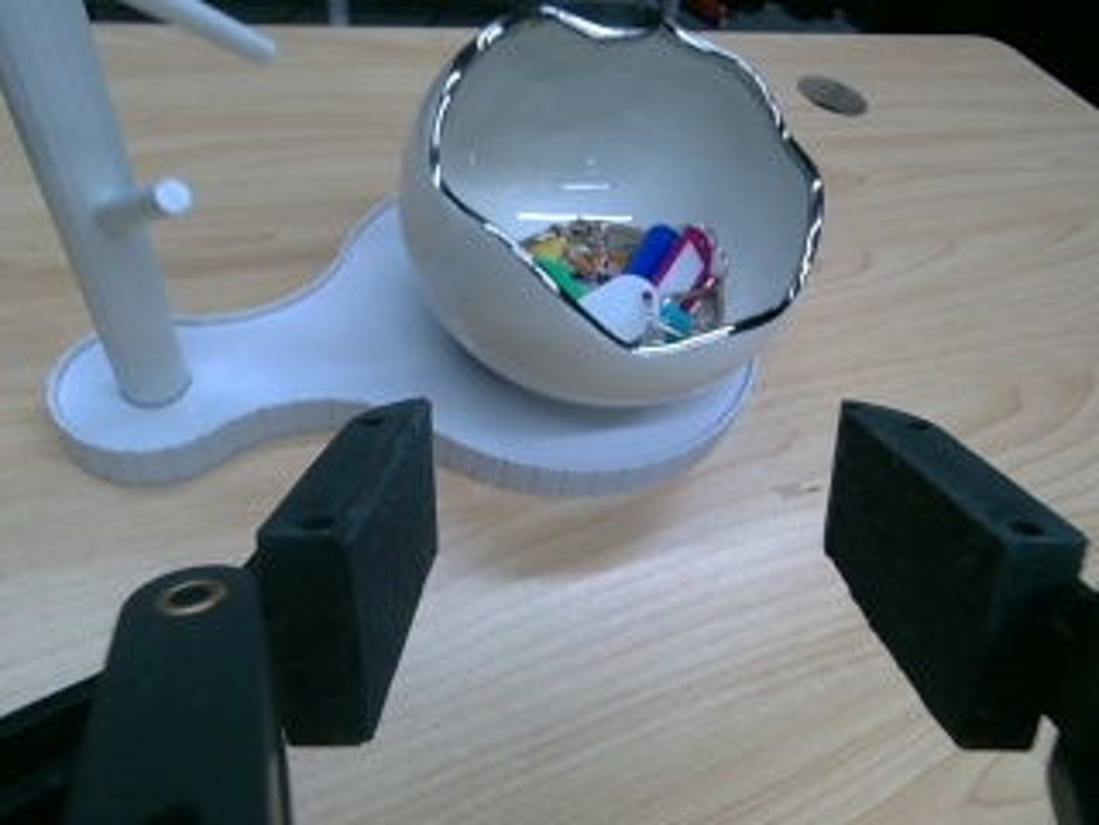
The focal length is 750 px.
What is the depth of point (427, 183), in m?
0.204
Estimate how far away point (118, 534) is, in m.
0.216
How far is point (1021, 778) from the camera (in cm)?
22.6
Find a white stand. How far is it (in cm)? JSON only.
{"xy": [170, 393], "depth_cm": 23.0}
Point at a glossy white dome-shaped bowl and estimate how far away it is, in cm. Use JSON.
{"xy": [585, 122], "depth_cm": 27.4}
